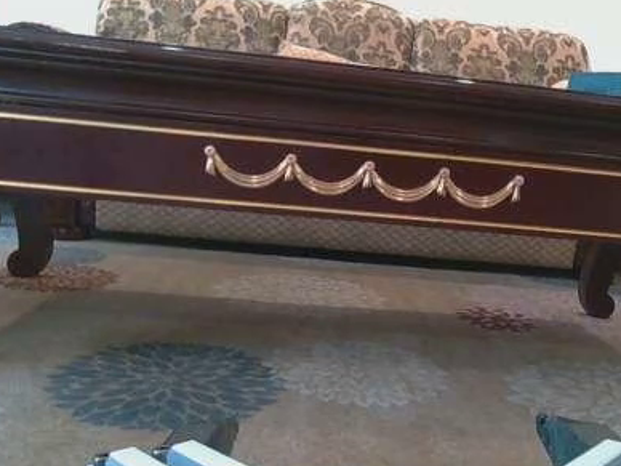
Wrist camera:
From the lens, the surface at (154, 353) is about 1.16 m away.
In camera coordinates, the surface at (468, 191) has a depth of 0.90 m.
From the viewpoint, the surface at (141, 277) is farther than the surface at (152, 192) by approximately 0.82 m.
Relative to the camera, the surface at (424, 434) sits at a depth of 0.91 m.
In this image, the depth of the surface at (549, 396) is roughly 1.08 m.
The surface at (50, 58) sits 0.84 m from the camera.
